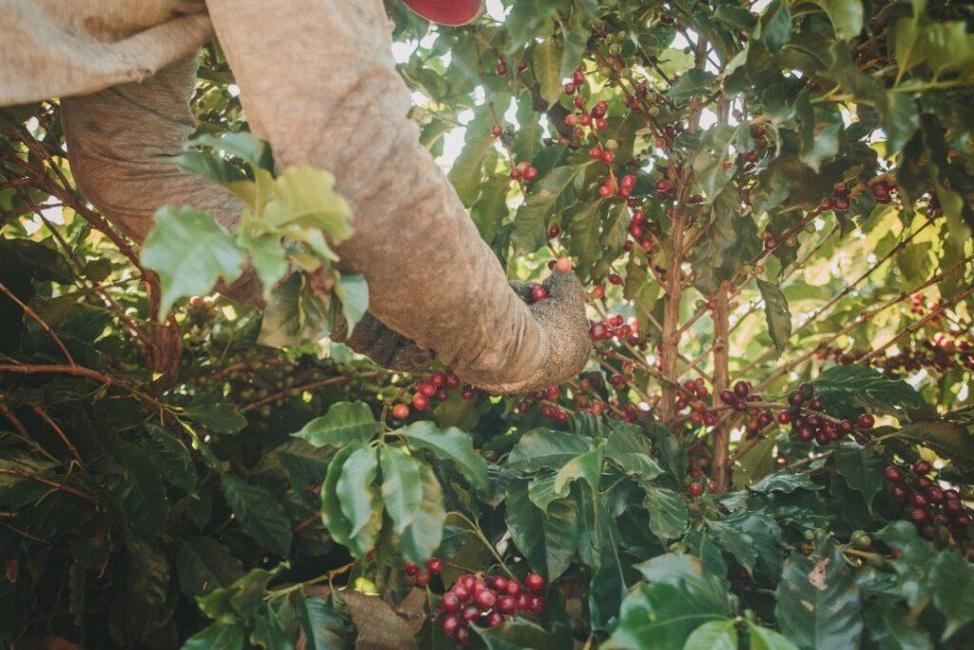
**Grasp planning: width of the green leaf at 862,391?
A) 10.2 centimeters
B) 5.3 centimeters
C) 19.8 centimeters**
B) 5.3 centimeters

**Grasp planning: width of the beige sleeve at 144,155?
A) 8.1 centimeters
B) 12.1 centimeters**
B) 12.1 centimeters

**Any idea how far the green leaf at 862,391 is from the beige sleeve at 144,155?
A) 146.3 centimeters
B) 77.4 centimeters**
B) 77.4 centimeters

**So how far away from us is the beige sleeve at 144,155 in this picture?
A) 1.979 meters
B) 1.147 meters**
B) 1.147 meters

